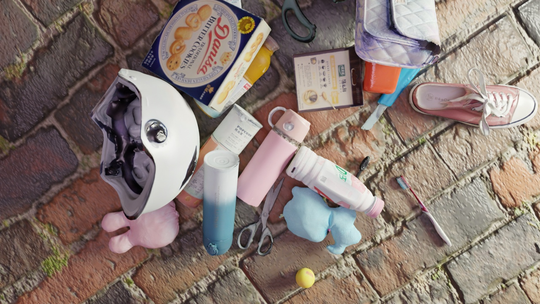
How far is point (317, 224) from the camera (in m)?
0.765
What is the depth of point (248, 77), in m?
0.710
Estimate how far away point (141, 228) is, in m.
0.769
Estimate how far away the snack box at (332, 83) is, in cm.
74.2
